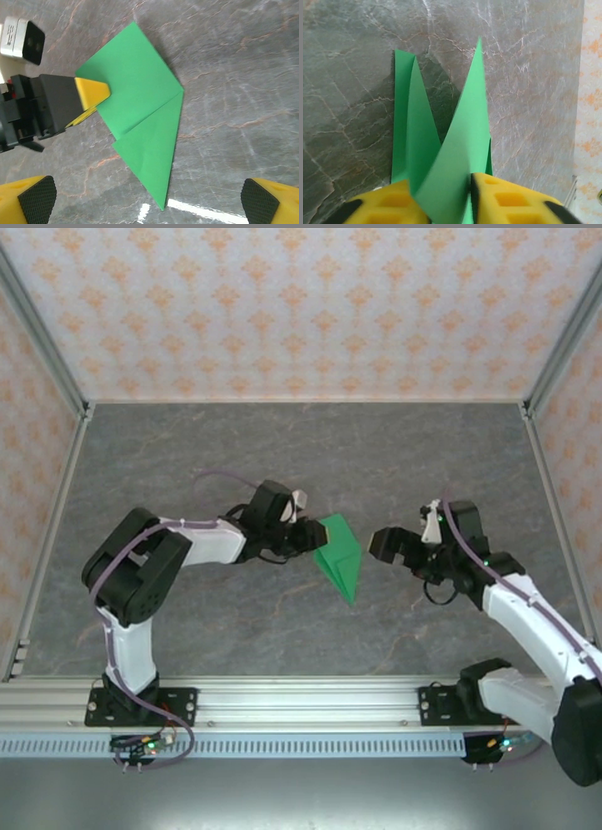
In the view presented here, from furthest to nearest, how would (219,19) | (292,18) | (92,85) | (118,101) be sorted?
(118,101), (92,85), (219,19), (292,18)

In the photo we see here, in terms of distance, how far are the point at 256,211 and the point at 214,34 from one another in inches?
6.12

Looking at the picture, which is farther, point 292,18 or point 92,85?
point 92,85

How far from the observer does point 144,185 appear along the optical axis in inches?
8.72

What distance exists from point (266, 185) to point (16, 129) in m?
0.198

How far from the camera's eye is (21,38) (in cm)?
19.8

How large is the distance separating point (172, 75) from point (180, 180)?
0.363 feet

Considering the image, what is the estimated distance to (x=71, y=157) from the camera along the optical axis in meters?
0.335

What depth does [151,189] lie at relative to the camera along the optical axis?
21.8 centimetres

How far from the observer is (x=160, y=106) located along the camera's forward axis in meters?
0.212

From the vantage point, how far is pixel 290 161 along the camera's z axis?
0.479 ft

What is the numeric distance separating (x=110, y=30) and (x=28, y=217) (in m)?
0.257

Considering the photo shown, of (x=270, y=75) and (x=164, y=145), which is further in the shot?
(x=164, y=145)

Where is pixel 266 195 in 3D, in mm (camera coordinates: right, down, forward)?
(45, 32, 75)

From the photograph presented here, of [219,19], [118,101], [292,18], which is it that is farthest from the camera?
[118,101]

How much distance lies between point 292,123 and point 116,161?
0.657ft

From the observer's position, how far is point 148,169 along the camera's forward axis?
0.218 metres

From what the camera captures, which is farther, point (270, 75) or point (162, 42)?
point (162, 42)

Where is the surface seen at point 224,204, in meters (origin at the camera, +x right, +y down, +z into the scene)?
(0.068, 0.083, 0.175)

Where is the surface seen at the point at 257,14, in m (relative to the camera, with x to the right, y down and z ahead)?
(0.090, -0.081, 0.162)

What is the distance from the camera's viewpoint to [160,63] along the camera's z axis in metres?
0.211

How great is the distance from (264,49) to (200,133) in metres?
0.090

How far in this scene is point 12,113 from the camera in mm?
174
